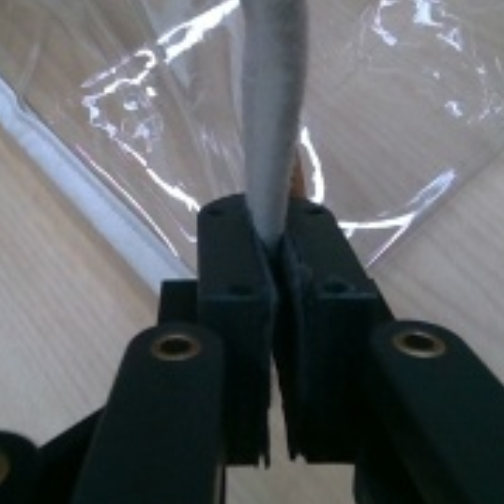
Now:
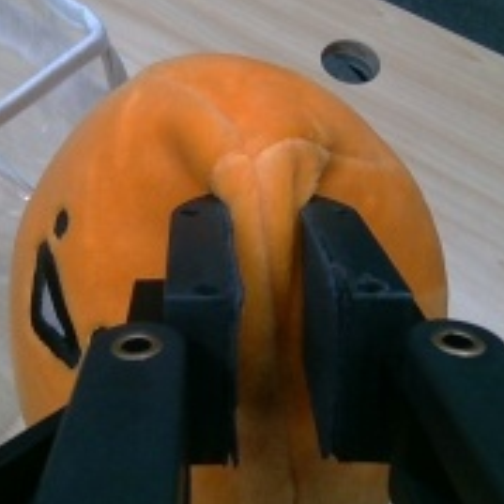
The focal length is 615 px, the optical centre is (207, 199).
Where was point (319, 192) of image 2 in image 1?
moved
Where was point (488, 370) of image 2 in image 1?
on the gripper
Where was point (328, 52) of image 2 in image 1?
out of view
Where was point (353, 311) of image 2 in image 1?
on the gripper
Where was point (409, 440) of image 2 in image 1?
on the gripper
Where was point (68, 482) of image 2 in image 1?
on the gripper
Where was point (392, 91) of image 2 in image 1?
out of view
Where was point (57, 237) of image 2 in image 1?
moved
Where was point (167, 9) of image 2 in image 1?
out of view
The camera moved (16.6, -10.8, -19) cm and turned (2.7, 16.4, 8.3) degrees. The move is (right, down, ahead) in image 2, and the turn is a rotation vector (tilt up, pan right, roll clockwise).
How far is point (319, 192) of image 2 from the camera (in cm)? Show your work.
Match in image 1: it moved, so can't triangulate
Estimated depth ≈ 12.1 cm
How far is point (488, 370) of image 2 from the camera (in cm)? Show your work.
Match in image 1: it moves with the camera, so can't triangulate
Estimated depth ≈ 6.5 cm
